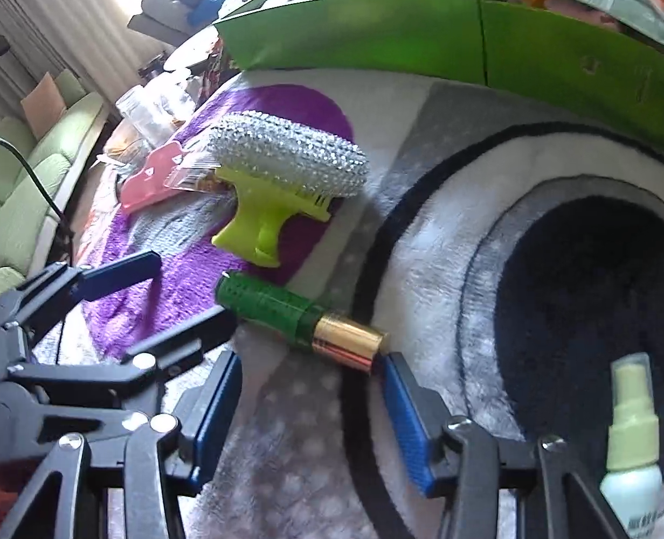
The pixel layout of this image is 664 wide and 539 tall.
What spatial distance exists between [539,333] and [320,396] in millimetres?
90

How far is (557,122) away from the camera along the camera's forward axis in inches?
6.04

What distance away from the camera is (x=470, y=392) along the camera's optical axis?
10.7 centimetres

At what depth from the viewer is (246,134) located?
0.395 feet

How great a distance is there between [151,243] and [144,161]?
0.467m

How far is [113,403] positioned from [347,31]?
275 mm

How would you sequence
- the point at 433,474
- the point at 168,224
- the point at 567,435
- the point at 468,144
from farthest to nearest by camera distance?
1. the point at 168,224
2. the point at 468,144
3. the point at 567,435
4. the point at 433,474

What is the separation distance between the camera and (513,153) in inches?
5.99

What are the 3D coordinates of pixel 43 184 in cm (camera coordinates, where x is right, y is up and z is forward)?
(-140.7, 43.4, 112.2)

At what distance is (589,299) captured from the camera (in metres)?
0.106

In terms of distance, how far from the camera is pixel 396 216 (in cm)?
15.5

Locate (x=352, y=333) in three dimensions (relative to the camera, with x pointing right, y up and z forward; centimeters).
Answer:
(0.7, -2.3, 11.9)

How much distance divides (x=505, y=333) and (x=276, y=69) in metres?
0.312

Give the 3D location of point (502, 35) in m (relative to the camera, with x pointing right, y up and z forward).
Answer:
(0.107, 0.144, 0.145)

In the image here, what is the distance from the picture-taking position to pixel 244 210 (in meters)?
0.135

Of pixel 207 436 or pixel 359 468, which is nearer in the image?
pixel 207 436

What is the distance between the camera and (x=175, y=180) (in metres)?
0.196

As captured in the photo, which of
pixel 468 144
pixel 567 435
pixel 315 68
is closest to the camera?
pixel 567 435

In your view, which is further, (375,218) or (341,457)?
(375,218)

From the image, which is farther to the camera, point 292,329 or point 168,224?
point 168,224

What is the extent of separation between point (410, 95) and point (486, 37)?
7.0cm

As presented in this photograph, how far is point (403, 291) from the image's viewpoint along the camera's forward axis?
0.135m

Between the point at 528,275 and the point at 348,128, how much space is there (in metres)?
0.141
